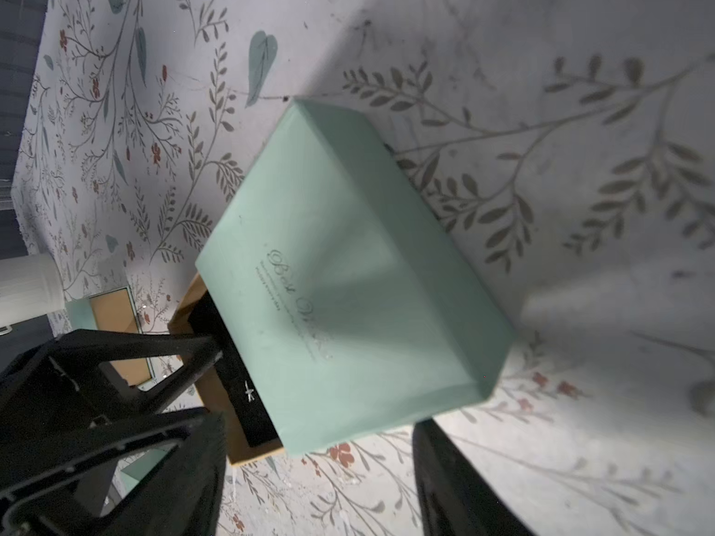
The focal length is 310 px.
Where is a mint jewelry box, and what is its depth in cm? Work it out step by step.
Location: (370, 329)
Endpoints: (273, 132), (415, 421)
Size in pixels = sqrt((415 - 273)^2 + (421 - 132)^2) = 322 px
Physical size ≈ 8.2 cm
Distance from the camera = focal length * physical size / size in pixels = 310 * 8.2 / 322 = 7.9 cm
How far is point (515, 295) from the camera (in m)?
0.098
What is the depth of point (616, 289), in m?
0.083
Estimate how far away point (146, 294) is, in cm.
28.0
